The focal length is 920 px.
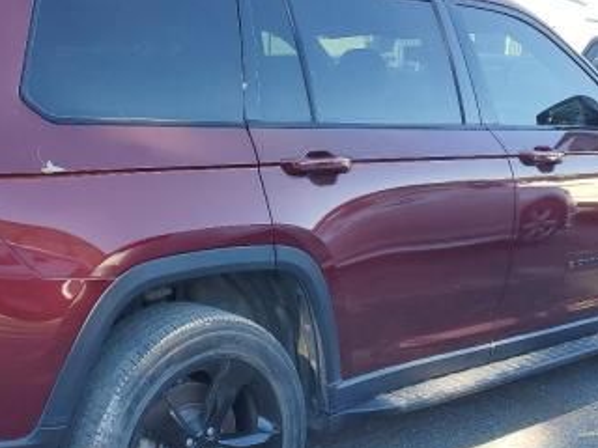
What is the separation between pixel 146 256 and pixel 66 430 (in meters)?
0.51

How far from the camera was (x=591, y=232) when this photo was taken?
13.2 feet

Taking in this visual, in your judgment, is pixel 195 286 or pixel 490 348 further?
pixel 490 348

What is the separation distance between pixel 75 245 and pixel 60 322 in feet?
0.66

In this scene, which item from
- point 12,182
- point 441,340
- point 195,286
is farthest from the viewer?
point 441,340

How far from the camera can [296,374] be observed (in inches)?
114

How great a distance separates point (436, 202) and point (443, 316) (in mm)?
442

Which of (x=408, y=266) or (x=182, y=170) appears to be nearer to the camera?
(x=182, y=170)

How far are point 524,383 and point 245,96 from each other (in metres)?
2.52

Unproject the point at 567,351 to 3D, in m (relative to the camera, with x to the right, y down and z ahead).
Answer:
(1.13, 0.55, 4.05)

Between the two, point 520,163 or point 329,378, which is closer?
point 329,378

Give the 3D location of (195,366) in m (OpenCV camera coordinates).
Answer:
(-0.30, 0.41, 2.60)

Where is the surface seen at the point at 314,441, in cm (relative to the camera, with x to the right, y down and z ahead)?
(6, 91, 387)

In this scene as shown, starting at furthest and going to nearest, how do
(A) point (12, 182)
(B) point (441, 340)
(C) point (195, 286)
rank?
(B) point (441, 340), (C) point (195, 286), (A) point (12, 182)

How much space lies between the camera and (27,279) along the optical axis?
220 centimetres

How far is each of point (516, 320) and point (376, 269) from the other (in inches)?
37.2

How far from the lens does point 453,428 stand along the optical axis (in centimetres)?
405

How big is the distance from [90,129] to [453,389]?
179cm

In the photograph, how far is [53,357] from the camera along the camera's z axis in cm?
230

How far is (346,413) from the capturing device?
3135 millimetres

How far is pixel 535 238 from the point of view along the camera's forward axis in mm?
3732

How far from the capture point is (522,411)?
4307mm

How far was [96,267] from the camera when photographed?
2.32m
